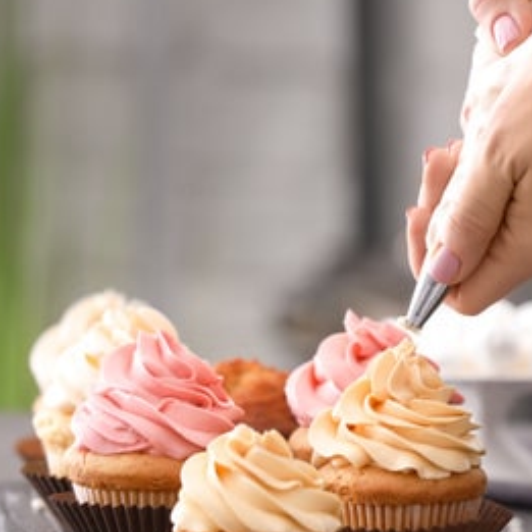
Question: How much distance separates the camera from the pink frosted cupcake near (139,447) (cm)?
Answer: Maybe 115.5 centimetres.

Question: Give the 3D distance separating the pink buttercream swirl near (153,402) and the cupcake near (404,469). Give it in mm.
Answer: Approximately 105 millimetres.

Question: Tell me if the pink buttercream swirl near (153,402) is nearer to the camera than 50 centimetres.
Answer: No.

